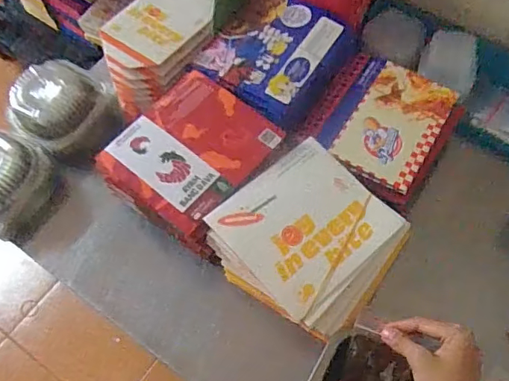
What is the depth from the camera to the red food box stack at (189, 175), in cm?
64.3
